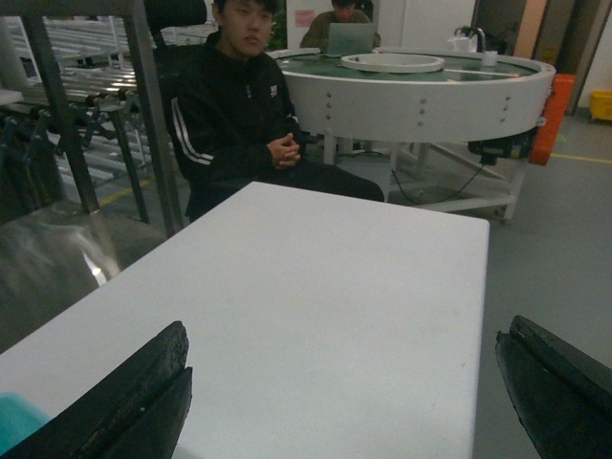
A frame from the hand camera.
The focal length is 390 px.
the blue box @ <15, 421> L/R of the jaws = left
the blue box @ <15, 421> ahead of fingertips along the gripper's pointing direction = 93 millimeters
